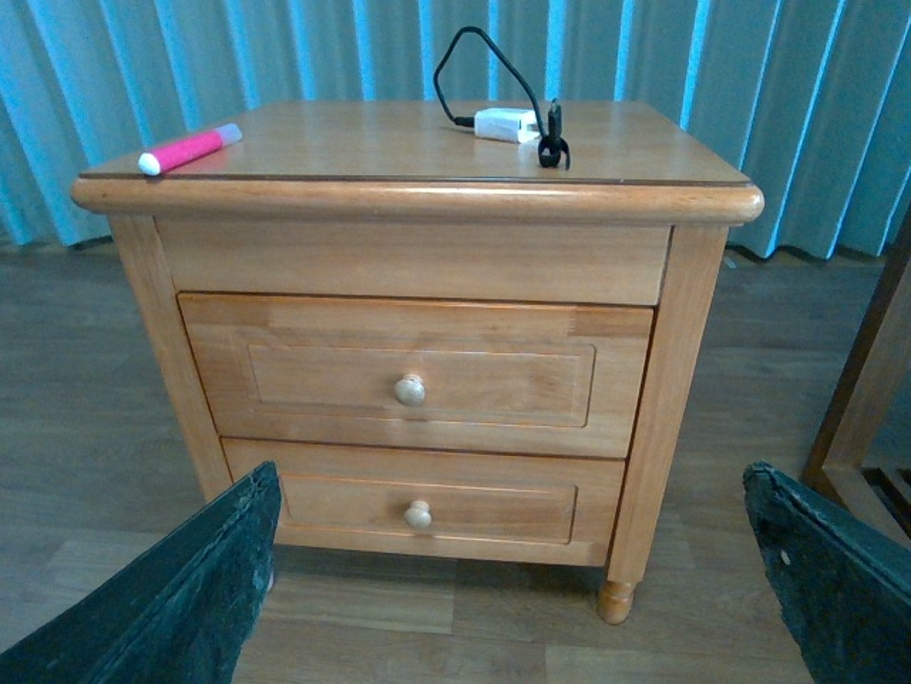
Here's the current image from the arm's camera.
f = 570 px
Compute the depth of the pink marker in camera coordinates. Answer in centimetres.
Around 40.7 cm
Where along the depth axis is the drawer @ [523, 378], counting from the camera (centimetres)?
Around 45.3 cm
Could you tell me how long the drawer @ [523, 378] is in the real world (centimetres)?
Around 36.5 cm
